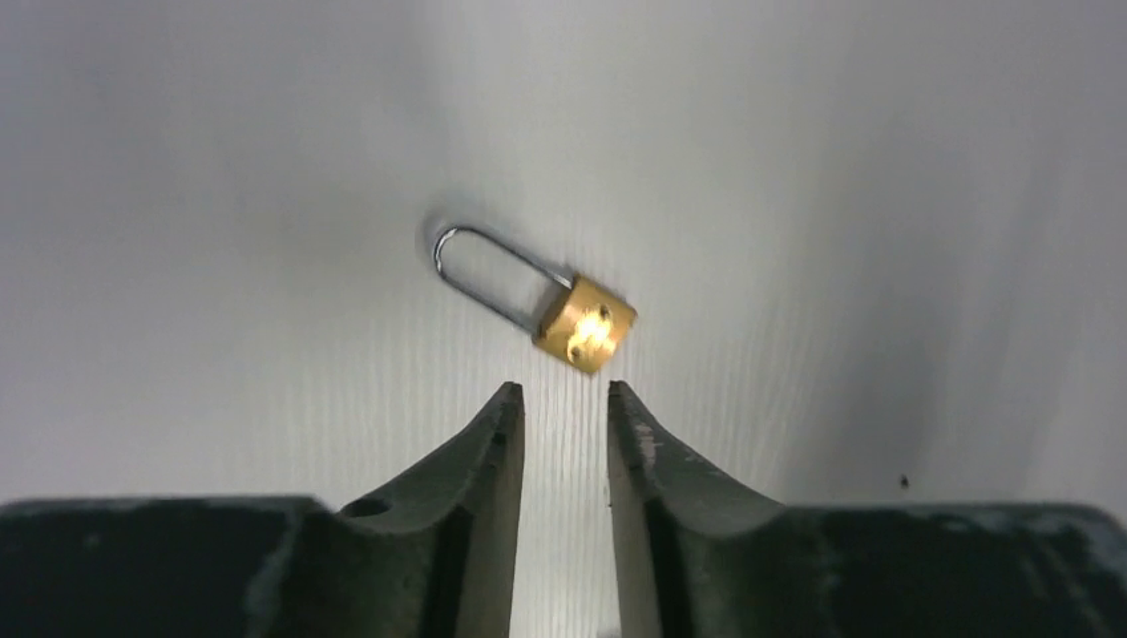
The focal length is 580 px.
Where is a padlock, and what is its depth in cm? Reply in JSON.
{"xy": [581, 328], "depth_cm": 20.4}
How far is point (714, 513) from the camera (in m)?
0.071
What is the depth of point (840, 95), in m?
0.208
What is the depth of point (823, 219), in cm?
22.1
